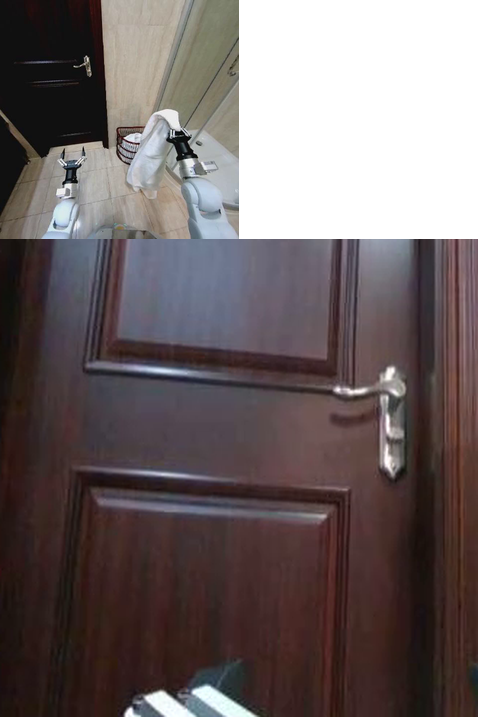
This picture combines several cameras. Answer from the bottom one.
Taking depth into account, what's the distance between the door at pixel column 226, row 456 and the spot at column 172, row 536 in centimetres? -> about 12.9 cm
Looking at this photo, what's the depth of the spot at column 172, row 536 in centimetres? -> about 79.0 cm
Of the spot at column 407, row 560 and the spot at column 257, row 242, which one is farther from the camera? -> the spot at column 257, row 242
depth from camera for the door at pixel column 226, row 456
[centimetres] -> about 80.3 cm
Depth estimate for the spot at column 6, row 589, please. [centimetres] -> about 79.6 cm
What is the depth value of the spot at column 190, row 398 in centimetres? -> about 82.8 cm
